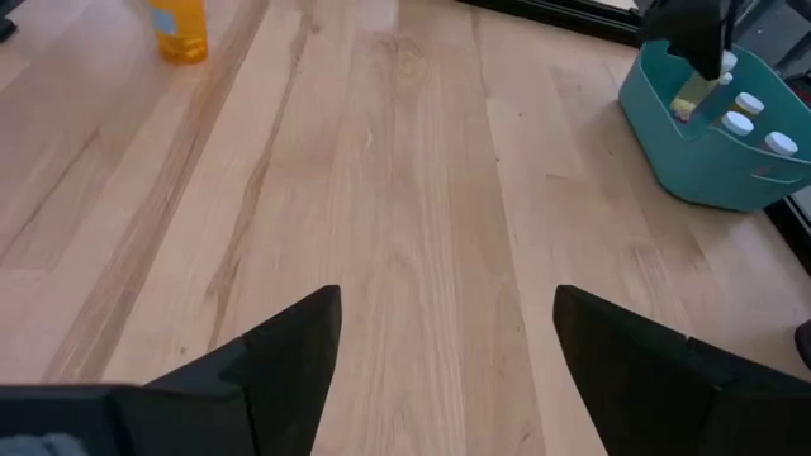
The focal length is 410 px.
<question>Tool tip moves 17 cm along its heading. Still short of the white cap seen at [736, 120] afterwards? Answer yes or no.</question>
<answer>Yes.</answer>
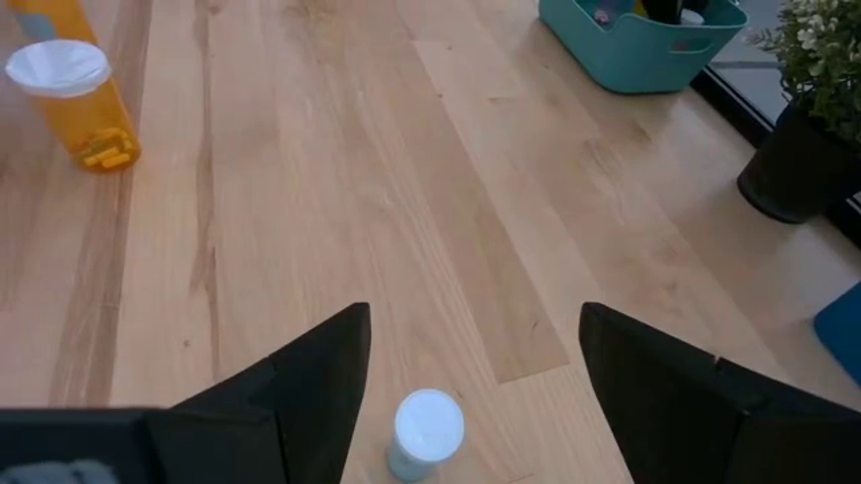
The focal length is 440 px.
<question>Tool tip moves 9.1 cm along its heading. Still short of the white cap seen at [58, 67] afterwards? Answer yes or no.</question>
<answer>Yes.</answer>
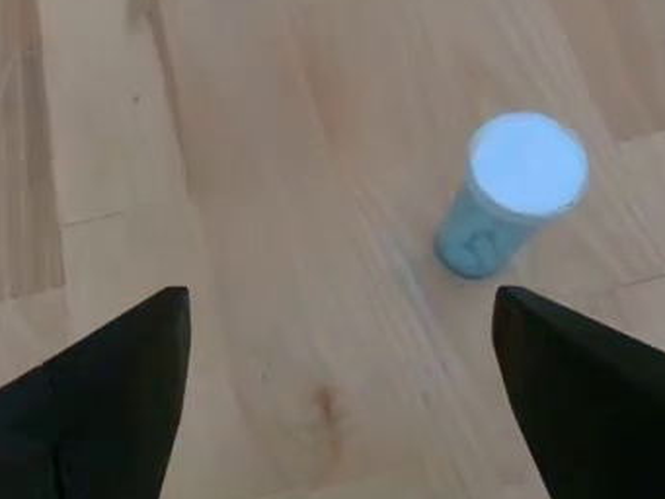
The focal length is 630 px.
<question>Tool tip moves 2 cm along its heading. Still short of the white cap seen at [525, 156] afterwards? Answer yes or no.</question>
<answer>Yes.</answer>
